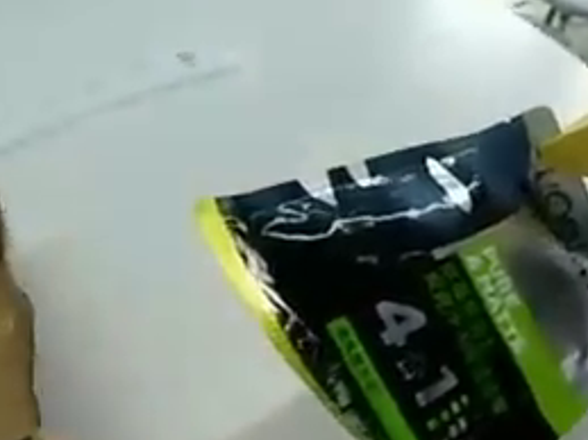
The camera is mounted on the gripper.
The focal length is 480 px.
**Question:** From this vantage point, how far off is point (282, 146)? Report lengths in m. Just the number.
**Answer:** 0.337

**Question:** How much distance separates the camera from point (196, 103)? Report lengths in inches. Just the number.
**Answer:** 14.2

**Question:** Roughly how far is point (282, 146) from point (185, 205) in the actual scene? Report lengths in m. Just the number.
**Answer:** 0.084

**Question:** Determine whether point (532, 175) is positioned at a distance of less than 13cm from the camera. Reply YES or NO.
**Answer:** NO

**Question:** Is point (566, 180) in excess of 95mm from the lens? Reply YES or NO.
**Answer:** YES

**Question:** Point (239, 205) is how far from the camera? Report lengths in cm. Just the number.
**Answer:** 14.3

